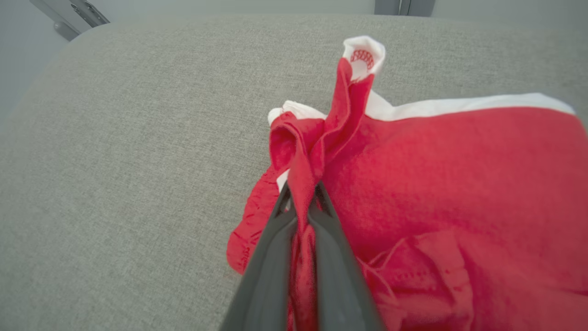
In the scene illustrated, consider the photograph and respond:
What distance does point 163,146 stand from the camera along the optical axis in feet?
0.628

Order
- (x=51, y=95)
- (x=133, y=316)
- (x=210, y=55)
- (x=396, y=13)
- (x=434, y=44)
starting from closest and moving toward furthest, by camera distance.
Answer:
(x=133, y=316), (x=434, y=44), (x=210, y=55), (x=51, y=95), (x=396, y=13)

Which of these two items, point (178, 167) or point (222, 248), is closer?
point (222, 248)

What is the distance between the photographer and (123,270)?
0.157 metres

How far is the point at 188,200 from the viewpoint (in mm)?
165

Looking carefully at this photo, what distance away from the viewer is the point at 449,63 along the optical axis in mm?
170

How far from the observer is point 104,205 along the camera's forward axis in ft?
0.601

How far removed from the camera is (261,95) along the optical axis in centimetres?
18.9

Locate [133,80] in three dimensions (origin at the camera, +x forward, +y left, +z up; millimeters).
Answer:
(242, 174, 91)

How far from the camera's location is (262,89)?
19.2cm

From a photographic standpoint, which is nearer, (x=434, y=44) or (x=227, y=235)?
(x=227, y=235)

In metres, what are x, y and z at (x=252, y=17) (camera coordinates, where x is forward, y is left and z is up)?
(0.248, 0.045, 0.163)

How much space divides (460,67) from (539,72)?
0.054 meters

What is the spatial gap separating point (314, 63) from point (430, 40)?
0.099 meters

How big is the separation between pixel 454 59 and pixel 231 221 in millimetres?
205

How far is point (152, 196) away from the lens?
0.174 meters

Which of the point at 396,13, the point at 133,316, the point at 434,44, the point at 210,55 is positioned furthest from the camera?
the point at 396,13

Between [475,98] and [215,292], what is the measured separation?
0.205m

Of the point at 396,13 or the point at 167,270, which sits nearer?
the point at 167,270

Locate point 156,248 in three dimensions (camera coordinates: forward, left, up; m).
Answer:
(0.157, 0.096, -0.059)

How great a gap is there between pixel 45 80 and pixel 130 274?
0.354m

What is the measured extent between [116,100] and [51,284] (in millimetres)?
176

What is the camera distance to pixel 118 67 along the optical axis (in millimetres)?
262
